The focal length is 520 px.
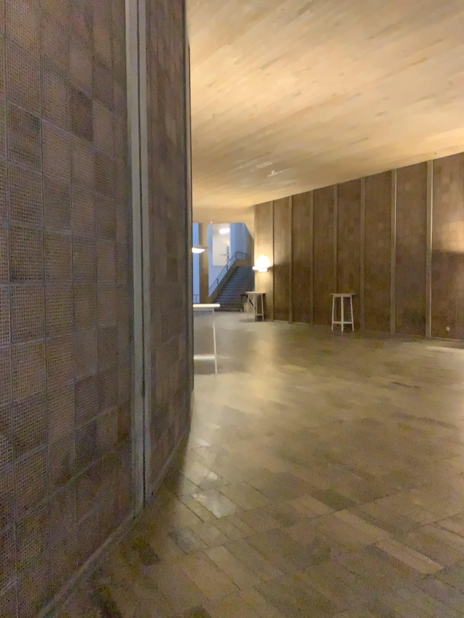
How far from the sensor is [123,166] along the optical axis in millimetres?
3225

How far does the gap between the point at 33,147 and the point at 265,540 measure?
250 cm

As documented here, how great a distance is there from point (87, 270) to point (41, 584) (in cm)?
151

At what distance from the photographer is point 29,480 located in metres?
2.25

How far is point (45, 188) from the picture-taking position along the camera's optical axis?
7.73ft

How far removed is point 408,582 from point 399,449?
77.8 inches

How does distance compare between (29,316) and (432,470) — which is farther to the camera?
(432,470)

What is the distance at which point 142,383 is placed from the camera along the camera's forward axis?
138 inches

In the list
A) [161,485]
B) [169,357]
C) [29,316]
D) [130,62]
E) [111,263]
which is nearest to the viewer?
[29,316]

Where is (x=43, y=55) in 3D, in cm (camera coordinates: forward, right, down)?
(235, -85, -112)

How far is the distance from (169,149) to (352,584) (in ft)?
11.9

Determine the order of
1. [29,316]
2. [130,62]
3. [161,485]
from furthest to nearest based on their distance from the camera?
[161,485], [130,62], [29,316]

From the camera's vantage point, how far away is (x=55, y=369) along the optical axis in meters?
2.44

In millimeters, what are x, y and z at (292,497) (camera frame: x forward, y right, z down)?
(3662, 436, 1386)

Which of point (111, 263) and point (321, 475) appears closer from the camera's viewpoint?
point (111, 263)

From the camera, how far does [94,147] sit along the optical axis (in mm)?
2828

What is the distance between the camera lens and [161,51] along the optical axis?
4348mm

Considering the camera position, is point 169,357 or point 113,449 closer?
point 113,449

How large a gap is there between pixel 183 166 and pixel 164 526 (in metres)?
3.08

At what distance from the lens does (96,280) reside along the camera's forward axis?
2859 mm

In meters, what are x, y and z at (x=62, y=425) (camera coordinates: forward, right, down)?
(2.51, -0.82, 0.60)

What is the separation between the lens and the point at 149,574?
9.02ft

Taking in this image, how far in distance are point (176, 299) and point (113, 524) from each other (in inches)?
83.5
